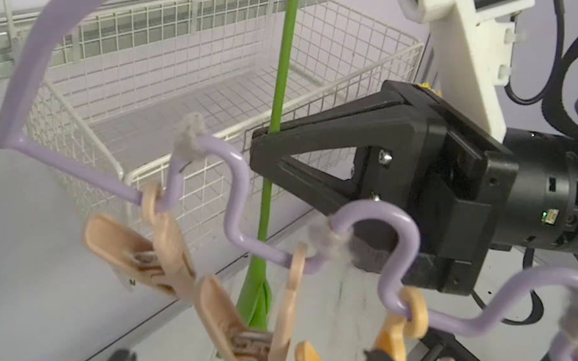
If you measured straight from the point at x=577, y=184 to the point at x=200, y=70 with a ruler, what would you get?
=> 31.3 centimeters
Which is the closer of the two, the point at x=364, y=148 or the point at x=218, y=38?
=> The point at x=364, y=148
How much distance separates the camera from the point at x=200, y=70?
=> 41.1 centimeters
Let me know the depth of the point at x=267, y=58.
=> 48.1 centimeters
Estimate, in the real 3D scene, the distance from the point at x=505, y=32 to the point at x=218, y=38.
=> 27.6 centimeters
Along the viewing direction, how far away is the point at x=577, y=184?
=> 21.3 centimeters
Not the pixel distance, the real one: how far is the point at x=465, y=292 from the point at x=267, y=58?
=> 34.7 centimeters
